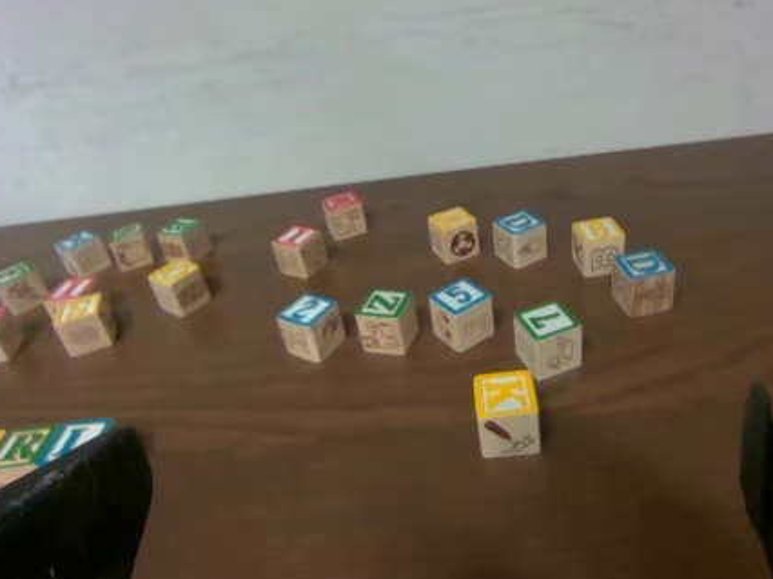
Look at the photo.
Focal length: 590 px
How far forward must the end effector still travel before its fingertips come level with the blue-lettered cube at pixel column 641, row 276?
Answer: 25.9 cm ahead.
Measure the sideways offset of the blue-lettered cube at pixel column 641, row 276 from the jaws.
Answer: Close to 12.7 cm right.
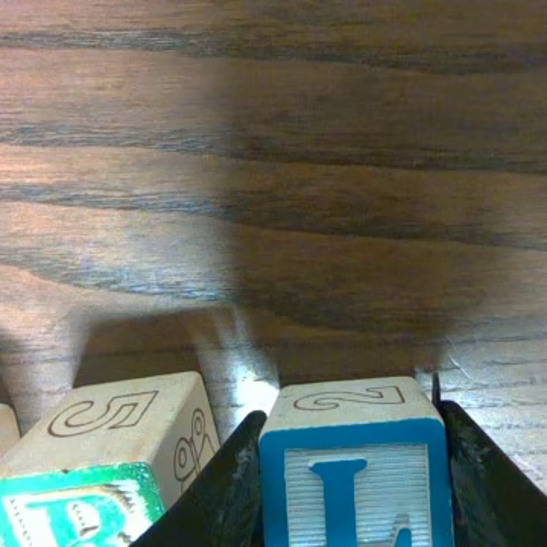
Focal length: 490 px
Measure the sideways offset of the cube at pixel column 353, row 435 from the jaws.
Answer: Close to 0.2 cm right.
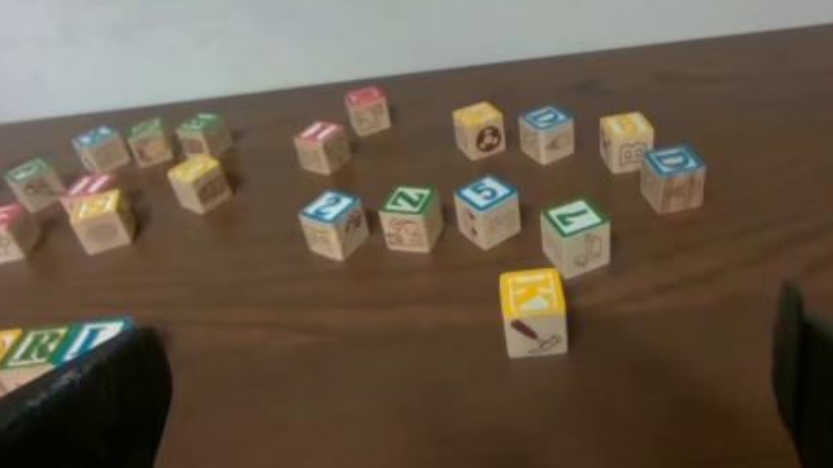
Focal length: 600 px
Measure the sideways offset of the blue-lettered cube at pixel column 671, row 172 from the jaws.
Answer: Close to 12.7 cm right.
